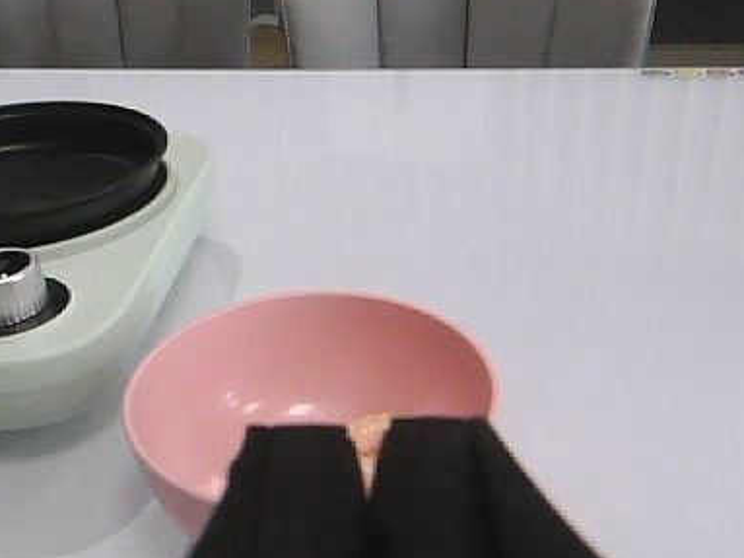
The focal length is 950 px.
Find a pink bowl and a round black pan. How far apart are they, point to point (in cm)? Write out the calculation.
Pink bowl: pixel (288, 356), depth ≈ 39.1 cm
Round black pan: pixel (26, 175), depth ≈ 53.4 cm
Gap across the image ≈ 17.5 cm
Depth gap = 53.4 − 39.1 = 14.3 cm
Straight-line distance = √(gap across the image² + depth gap²) = √(17.5² + 14.3²) = 22.6 cm
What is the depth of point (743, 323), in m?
0.482
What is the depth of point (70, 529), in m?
0.362
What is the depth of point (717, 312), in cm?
49.4
